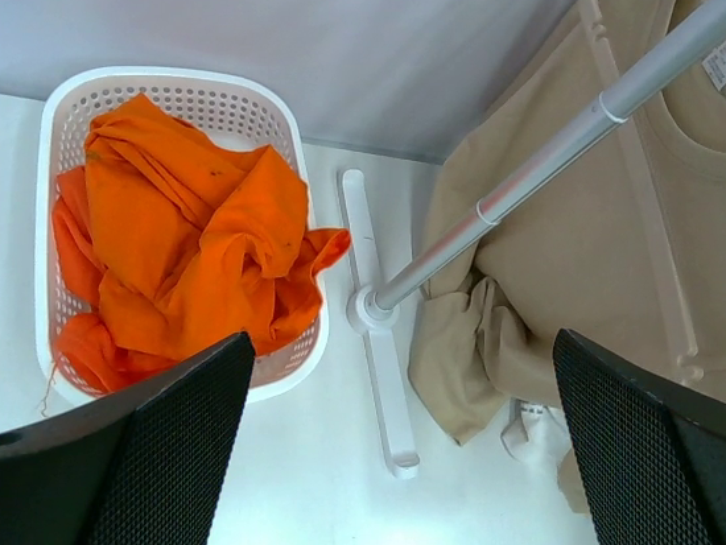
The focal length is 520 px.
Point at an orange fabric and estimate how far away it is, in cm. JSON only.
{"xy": [186, 246], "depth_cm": 44.6}
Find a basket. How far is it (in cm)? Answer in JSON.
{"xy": [239, 114], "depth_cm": 59.6}
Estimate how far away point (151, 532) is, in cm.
9.1
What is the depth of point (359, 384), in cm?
57.1
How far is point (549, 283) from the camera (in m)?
0.501
